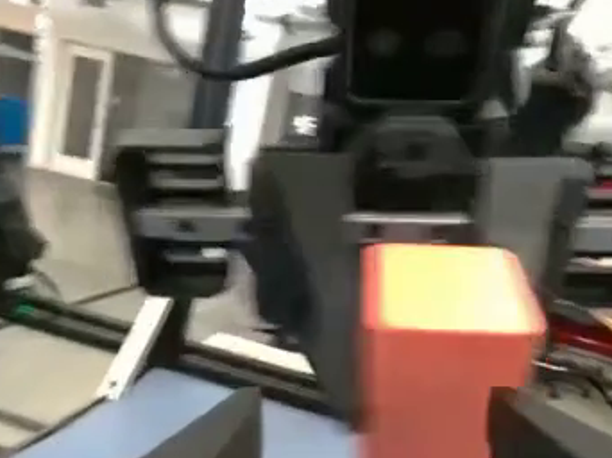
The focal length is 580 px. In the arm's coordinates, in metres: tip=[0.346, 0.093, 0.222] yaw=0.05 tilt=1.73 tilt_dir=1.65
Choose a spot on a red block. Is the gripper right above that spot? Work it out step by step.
Red block: pixel (453, 326)
Where the gripper would land: (374, 408)
Gap right in the image ≈ 0.011 m
Gap up in the image ≈ 0.003 m
Image right, in the arm's axes = (cos(yaw), sin(yaw)) = (cos(0.05), sin(0.05)) = (0.999, 0.050)
Image up, in the arm's axes = (-sin(yaw), cos(yaw)) = (-0.050, 0.999)
Move = gap right × image right + gap up × image up = 0.011 × (0.999, 0.050) + 0.003 × (-0.050, 0.999) = (0.011, 0.004) m
Target = tip + move = (0.346, 0.093) + (0.011, 0.004) = (0.357, 0.097) m
Distance to move = √(0.011² + 0.004²) = 0.012 m
Lined up (within 0.02 m)? 0.012 < 0.02, so yes
